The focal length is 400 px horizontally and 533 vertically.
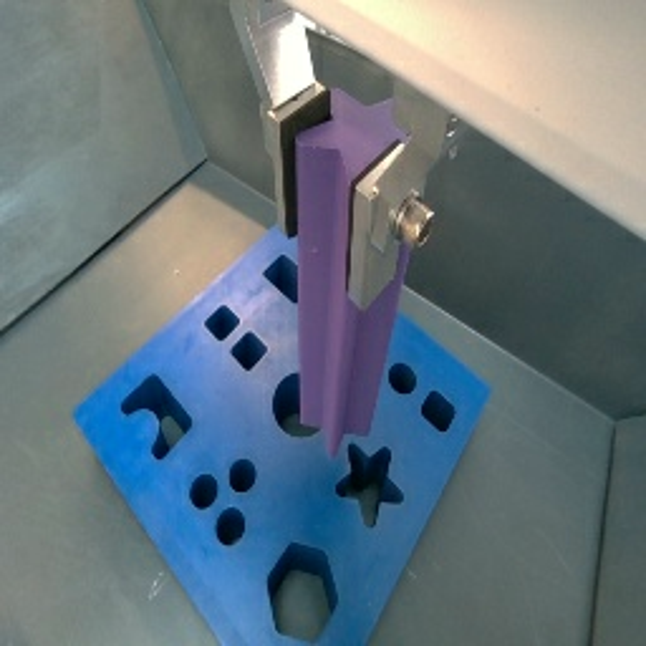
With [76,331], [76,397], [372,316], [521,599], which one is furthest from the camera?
[76,331]

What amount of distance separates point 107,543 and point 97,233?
25.4cm

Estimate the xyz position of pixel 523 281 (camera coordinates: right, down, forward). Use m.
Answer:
(0.190, -0.028, 0.358)

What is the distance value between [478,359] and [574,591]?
0.16 meters

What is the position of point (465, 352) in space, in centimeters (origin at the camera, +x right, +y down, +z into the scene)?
(14.8, 2.2, 39.0)

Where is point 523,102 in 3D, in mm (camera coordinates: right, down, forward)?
(36, -29, 68)

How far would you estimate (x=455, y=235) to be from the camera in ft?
1.24

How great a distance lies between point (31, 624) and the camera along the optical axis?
263mm

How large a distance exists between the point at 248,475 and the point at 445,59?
250 millimetres

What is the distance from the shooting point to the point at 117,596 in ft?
0.89

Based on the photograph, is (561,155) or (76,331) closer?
(561,155)

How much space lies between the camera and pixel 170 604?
0.27m

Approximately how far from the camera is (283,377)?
1.010 feet

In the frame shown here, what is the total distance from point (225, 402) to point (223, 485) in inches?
1.91

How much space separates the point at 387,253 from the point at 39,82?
1.465ft

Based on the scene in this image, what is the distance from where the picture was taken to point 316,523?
0.26 metres

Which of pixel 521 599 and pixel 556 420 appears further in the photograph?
pixel 556 420

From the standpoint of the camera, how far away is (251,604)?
9.09 inches

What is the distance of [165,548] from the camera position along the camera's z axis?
0.796 ft

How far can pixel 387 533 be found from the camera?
255mm

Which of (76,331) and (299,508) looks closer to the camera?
(299,508)

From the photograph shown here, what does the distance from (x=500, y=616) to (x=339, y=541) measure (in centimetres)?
13.1

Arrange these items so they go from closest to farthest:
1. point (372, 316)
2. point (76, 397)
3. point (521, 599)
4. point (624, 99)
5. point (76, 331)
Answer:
point (624, 99), point (372, 316), point (521, 599), point (76, 397), point (76, 331)
